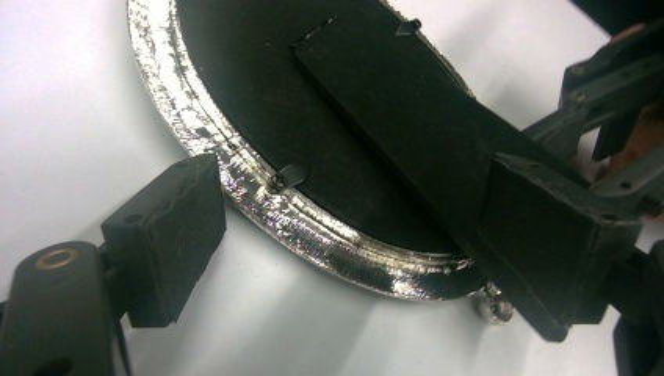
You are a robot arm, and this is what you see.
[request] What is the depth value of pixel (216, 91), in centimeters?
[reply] 10.6 centimeters
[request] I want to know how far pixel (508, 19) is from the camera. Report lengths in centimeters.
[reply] 29.7 centimeters
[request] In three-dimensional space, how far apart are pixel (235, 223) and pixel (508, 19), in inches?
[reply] 12.4 inches
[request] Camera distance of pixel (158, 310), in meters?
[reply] 0.067 meters
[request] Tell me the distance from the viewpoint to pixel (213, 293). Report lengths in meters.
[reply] 0.097 meters
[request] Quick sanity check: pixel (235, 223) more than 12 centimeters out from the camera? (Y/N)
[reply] N
